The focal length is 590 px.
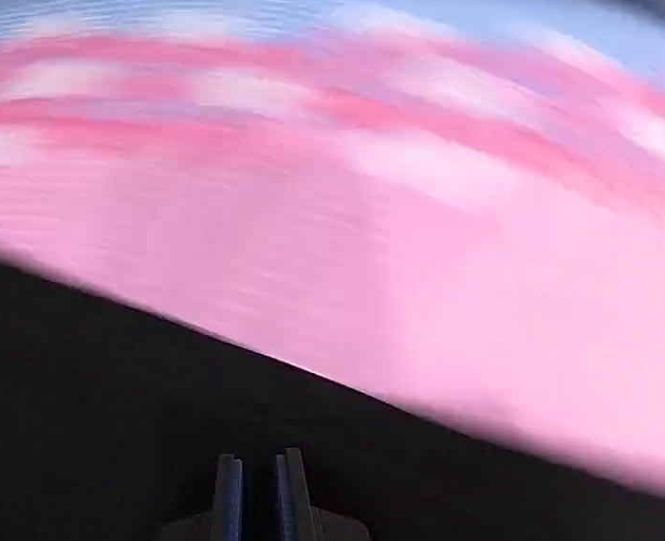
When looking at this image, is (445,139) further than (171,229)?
Yes

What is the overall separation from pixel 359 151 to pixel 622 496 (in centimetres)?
15.0

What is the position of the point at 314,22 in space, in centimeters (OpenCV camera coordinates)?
(-0.6, -13.0, 29.0)

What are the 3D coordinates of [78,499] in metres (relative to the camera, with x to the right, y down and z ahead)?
(-0.052, 0.047, 0.107)

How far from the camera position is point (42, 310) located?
15.1 centimetres

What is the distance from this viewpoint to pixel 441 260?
0.186 meters

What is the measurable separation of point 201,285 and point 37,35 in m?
0.230

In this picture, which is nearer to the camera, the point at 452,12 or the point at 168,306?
the point at 168,306

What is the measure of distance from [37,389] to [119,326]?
3.2cm

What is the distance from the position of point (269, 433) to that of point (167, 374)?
3.2 cm

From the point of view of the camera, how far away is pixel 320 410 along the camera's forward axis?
0.139 meters

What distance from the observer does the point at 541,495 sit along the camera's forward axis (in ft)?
0.414

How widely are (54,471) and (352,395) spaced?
0.241ft

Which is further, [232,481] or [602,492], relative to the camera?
[602,492]

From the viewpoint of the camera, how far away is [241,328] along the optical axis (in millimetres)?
164

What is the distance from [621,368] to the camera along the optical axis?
16.1 centimetres

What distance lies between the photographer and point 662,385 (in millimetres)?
157

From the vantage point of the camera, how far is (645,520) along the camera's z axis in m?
0.116

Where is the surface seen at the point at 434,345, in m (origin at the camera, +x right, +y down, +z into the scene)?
(0.029, 0.021, 0.164)

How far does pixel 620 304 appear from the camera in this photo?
0.178 m

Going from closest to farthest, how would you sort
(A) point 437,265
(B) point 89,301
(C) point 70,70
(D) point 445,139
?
(B) point 89,301
(A) point 437,265
(D) point 445,139
(C) point 70,70

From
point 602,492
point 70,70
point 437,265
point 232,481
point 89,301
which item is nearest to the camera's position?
point 232,481
